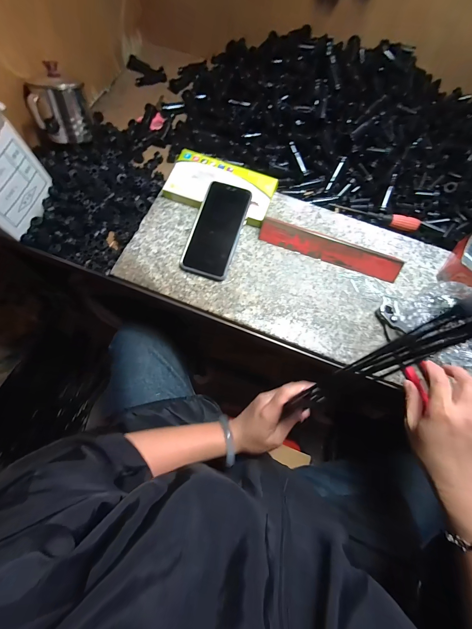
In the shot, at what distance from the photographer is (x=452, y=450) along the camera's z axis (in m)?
0.285

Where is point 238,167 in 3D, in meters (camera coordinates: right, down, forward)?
(0.005, -0.259, 0.461)

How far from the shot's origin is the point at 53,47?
438mm

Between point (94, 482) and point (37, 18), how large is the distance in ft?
2.191

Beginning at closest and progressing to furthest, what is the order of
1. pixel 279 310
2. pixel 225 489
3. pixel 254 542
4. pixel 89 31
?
pixel 254 542, pixel 225 489, pixel 279 310, pixel 89 31

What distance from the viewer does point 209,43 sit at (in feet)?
1.931

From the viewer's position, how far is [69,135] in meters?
0.454

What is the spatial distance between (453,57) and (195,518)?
32.72 inches

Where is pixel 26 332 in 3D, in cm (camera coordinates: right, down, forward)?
(-83.2, 7.0, 104.1)

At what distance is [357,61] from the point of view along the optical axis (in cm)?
48.0

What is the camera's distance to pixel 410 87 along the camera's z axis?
1.576ft

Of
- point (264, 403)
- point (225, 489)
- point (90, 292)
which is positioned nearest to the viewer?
point (225, 489)

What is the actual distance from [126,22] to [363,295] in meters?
0.760

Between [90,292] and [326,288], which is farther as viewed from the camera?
[90,292]

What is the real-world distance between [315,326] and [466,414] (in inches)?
7.68

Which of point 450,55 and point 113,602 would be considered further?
point 450,55

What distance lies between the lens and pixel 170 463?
1.107 ft

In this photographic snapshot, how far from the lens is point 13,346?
104.0cm

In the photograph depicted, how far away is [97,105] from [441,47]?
68.1 centimetres

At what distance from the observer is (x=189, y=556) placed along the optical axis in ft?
0.629

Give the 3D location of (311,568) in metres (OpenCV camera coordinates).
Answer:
(0.073, 0.246, 0.253)

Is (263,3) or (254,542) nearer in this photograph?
(254,542)

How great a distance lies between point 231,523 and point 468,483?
254 millimetres
